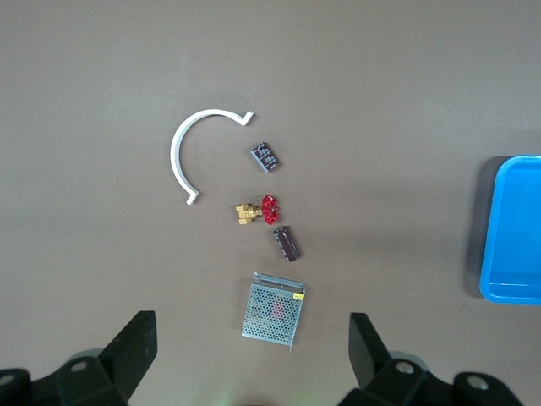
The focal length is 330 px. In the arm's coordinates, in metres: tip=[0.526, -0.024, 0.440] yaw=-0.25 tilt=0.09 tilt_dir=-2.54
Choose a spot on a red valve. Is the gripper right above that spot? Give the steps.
Red valve: at (269, 203)
Spot straight below the gripper: (281, 203)
Offset right in the picture ~ -0.020 m
Offset up in the picture ~ 0.005 m
Picture right, in the arm's axes = (cos(yaw), sin(yaw)) = (cos(-0.25), sin(-0.25)) = (0.969, -0.247)
Picture up, in the arm's axes = (-sin(yaw), cos(yaw)) = (0.247, 0.969)
Move = offset right * picture right + offset up * picture up = -0.020 * (0.969, -0.247) + 0.005 * (0.247, 0.969) = (-0.018, 0.010) m
Target = tip + move = (0.526, -0.024) + (-0.018, 0.010) = (0.508, -0.014) m
Distance to move = sqrt((-0.018)**2 + 0.010**2) = 0.021 m
Lined up (within 0.02 m)? 0.021 >= 0.02, so no
